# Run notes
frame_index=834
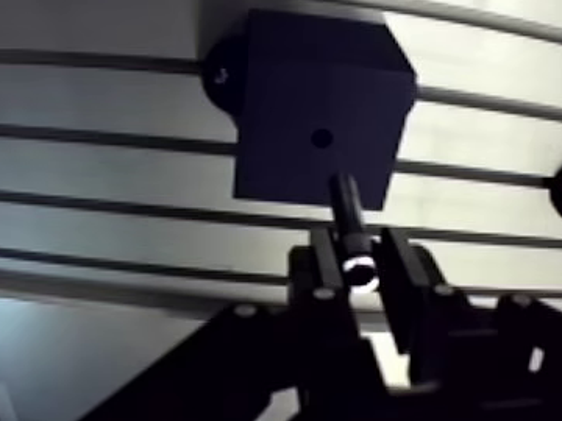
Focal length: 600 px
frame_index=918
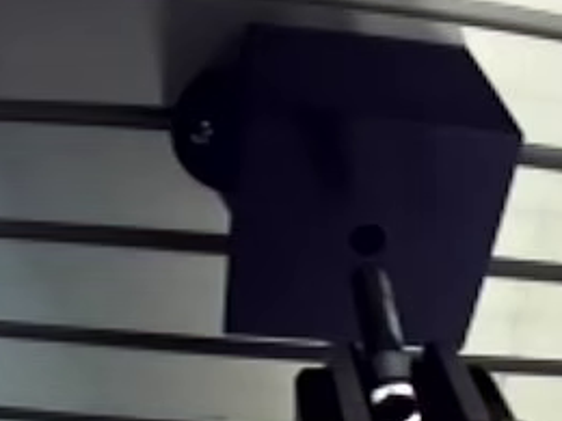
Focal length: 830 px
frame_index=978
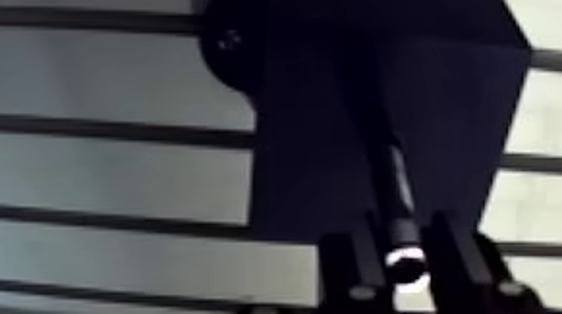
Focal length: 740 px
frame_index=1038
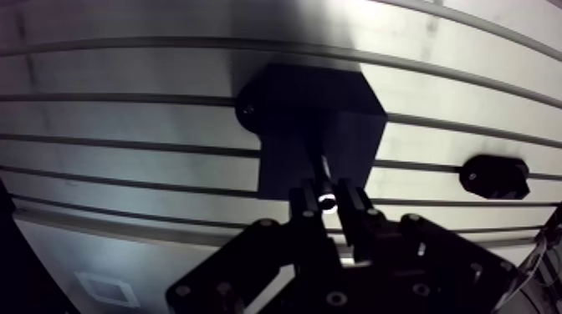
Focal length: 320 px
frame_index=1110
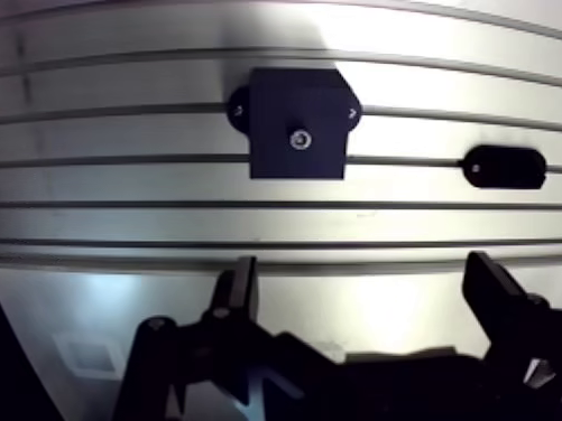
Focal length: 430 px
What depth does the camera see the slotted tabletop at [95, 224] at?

43.3 cm

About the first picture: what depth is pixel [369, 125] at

26.6 cm

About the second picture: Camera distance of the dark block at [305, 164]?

21.7 cm

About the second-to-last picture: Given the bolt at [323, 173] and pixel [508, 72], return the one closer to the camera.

the bolt at [323, 173]

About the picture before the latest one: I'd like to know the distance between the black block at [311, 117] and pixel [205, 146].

13.0 cm

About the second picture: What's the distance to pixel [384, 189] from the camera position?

22.1 cm

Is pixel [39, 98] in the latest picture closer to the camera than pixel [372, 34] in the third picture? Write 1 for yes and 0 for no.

0

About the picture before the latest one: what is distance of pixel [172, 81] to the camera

24.4 cm

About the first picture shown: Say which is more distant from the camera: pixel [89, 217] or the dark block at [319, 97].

pixel [89, 217]

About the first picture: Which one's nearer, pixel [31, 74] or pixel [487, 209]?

pixel [31, 74]

